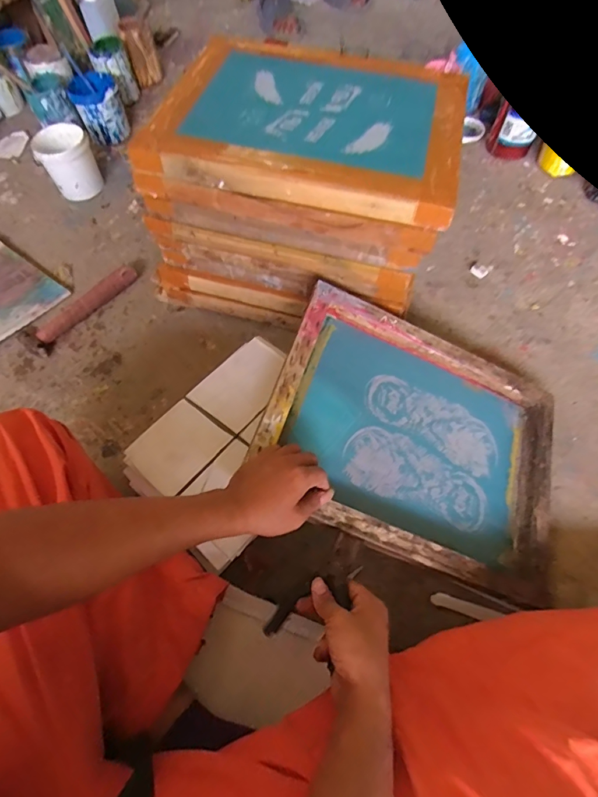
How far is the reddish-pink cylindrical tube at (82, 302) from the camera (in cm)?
90.2
